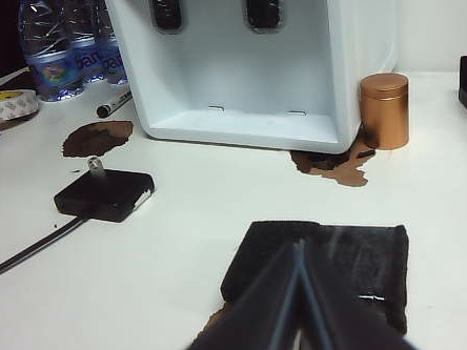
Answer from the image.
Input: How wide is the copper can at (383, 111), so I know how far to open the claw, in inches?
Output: 1.8 in
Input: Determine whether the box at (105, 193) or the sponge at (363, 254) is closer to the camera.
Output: the sponge
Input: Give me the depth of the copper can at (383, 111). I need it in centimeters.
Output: 45.7 cm
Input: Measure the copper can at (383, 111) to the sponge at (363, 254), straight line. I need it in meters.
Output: 0.198 m
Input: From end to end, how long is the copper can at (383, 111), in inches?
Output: 3.0 in
